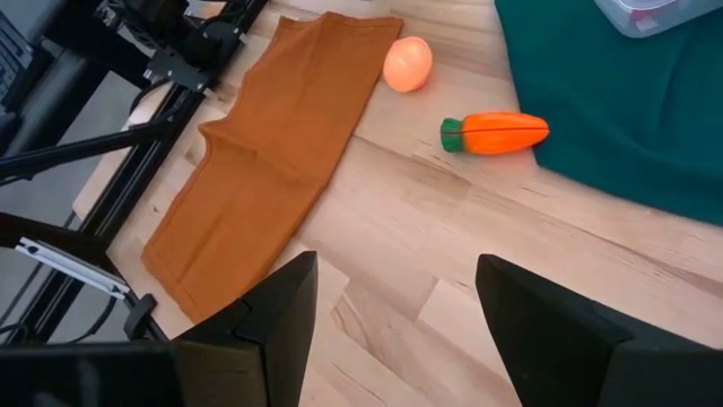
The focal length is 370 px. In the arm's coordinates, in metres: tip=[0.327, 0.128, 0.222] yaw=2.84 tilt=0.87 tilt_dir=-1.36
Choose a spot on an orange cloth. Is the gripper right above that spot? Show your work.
Orange cloth: at (244, 201)
Going straight down, the gripper lands at: (513, 320)
Offset right in the picture ≈ -0.302 m
Offset up in the picture ≈ 0.155 m
Picture right, in the arm's axes = (cos(yaw), sin(yaw)) = (cos(2.84), sin(2.84)) = (-0.955, 0.297)
Picture up, in the arm's axes = (-sin(yaw), cos(yaw)) = (-0.297, -0.955)
Move = offset right × picture right + offset up × picture up = -0.302 × (-0.955, 0.297) + 0.155 × (-0.297, -0.955) = (0.242, -0.238) m
Target = tip + move = (0.327, 0.128) + (0.242, -0.238) = (0.569, -0.110) m
Length of the move = √(0.242² + (-0.238)²) = 0.339 m
Lined up (within 0.02 m)? 0.339 ≥ 0.02, so no
